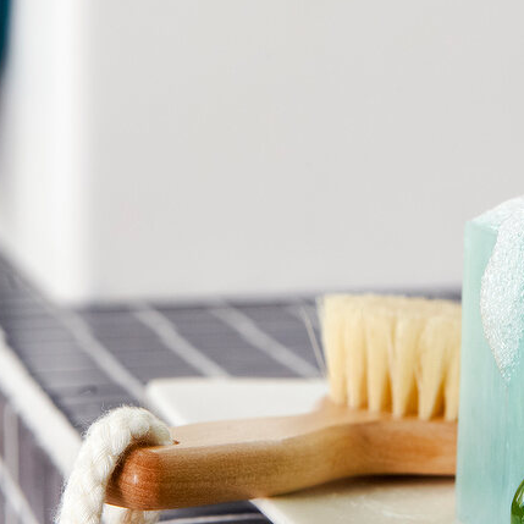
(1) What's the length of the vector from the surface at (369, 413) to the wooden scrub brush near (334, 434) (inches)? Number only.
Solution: 0.7
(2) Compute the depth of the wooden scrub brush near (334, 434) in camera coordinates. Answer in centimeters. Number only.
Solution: 48.9
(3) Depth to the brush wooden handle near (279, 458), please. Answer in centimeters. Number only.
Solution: 47.2
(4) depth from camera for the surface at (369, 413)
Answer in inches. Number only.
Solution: 19.9
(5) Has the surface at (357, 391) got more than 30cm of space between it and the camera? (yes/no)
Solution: yes
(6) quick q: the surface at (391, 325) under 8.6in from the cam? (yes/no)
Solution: no
